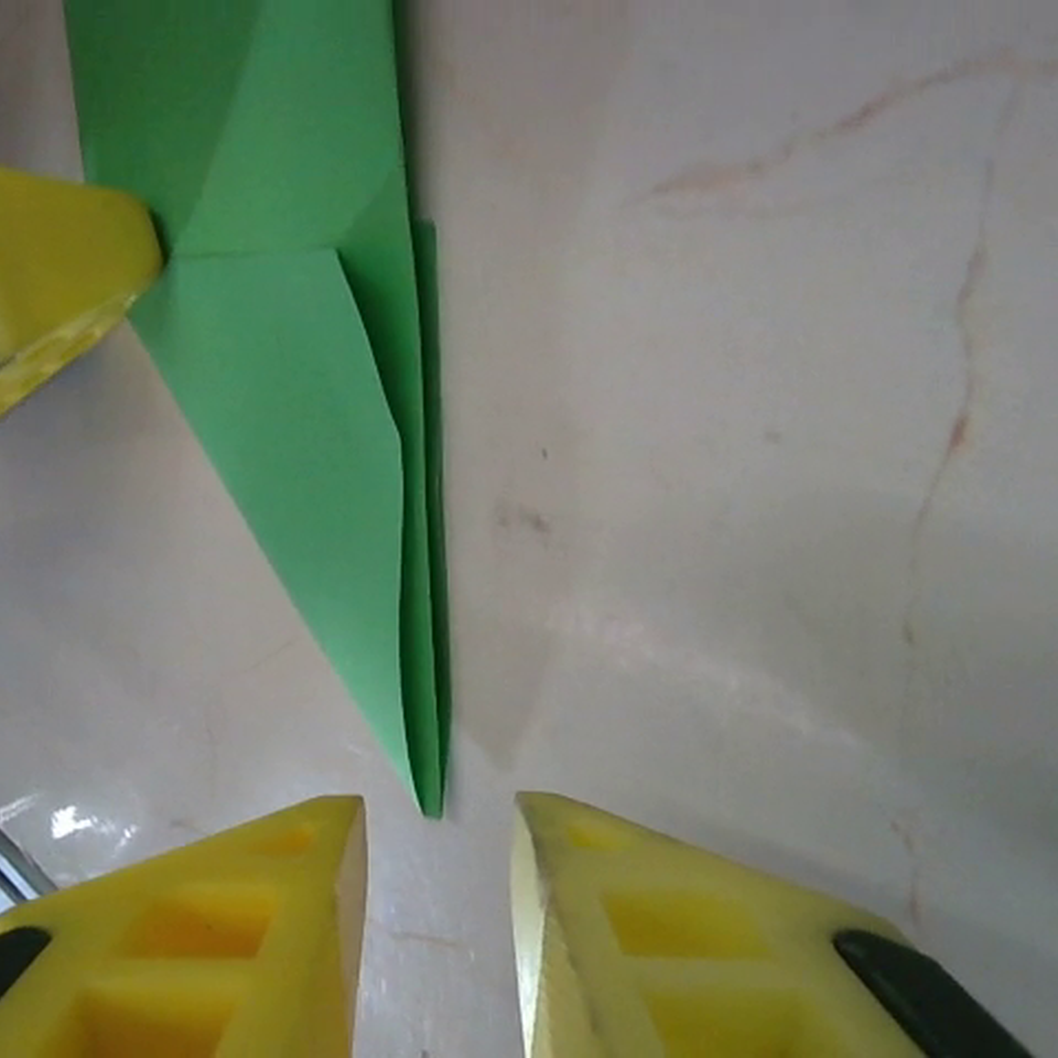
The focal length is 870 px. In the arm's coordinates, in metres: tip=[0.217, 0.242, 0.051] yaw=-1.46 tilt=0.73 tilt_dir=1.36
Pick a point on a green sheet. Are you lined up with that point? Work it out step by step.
Green sheet: at (243, 115)
Going straight down, the gripper lands at: (623, 709)
Gap right in the picture ≈ -0.076 m
Gap up in the picture ≈ 0.087 m
Picture right, in the arm's axes = (cos(yaw), sin(yaw)) = (cos(-1.46), sin(-1.46)) = (0.111, -0.994)
Picture up, in the arm's axes = (-sin(yaw), cos(yaw)) = (0.994, 0.111)
Move = gap right × picture right + gap up × picture up = -0.076 × (0.111, -0.994) + 0.087 × (0.994, 0.111) = (0.078, 0.085) m
Target = tip + move = (0.217, 0.242) + (0.078, 0.085) = (0.295, 0.327) m
Length of the move = √(0.078² + 0.085²) = 0.115 m
Lined up (within 0.02 m)? 0.115 ≥ 0.02, so no
